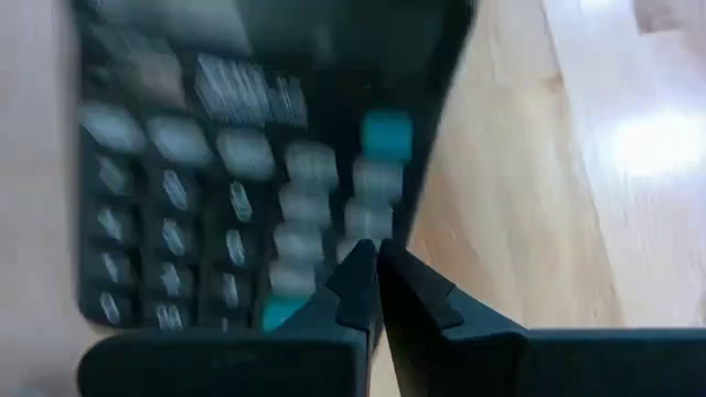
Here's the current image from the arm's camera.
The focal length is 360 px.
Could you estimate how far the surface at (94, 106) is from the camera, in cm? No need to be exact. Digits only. 10
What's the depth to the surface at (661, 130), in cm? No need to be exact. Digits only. 17
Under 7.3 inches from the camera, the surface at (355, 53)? Yes.
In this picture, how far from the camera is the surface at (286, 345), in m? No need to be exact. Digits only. 0.03
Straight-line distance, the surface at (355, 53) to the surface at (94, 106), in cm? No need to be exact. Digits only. 7
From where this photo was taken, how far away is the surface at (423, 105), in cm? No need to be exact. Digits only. 10
